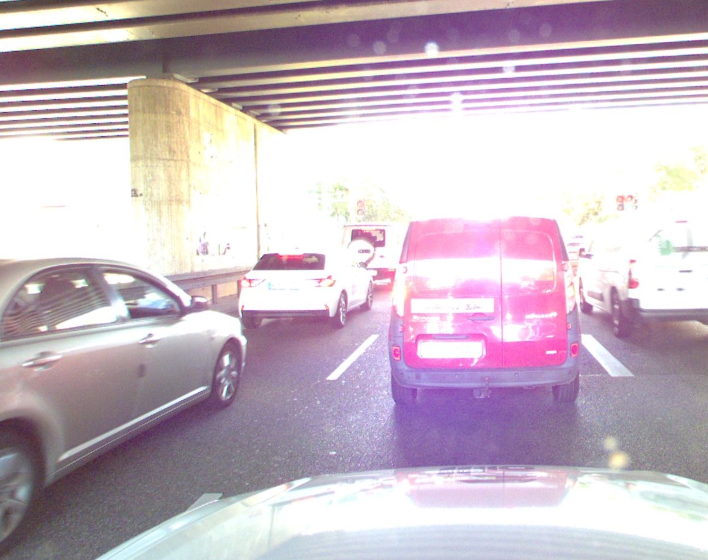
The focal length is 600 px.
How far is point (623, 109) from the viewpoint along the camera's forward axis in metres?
16.7

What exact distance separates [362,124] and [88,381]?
16.8 meters

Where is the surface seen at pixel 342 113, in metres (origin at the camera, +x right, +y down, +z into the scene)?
(-0.21, -4.88, 17.75)

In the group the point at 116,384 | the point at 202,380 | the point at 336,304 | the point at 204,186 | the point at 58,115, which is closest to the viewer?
the point at 116,384

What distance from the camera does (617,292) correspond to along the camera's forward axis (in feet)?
28.6

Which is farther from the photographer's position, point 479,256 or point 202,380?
point 202,380

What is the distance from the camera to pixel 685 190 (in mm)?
64558

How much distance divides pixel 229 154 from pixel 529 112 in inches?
353

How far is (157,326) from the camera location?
5.23m

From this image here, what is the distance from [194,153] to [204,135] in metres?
0.71

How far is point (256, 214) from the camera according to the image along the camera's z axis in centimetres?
1763

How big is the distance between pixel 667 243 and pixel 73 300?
687 cm

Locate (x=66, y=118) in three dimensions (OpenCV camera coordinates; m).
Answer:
(-8.40, -4.92, 20.09)

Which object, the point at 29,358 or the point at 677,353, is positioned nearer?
the point at 29,358

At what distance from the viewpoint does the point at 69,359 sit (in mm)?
3839

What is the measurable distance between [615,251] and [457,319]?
4718mm

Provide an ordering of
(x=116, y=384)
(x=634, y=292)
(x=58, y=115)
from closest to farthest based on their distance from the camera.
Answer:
(x=116, y=384) → (x=634, y=292) → (x=58, y=115)

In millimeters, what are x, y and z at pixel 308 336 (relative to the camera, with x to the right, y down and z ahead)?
(-609, 866, 9929)

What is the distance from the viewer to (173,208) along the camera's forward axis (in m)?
13.6

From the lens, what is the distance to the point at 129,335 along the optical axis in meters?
4.43

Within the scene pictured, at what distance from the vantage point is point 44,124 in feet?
66.6

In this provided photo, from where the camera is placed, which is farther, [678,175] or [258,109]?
[678,175]

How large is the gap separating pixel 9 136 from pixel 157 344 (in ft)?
71.7
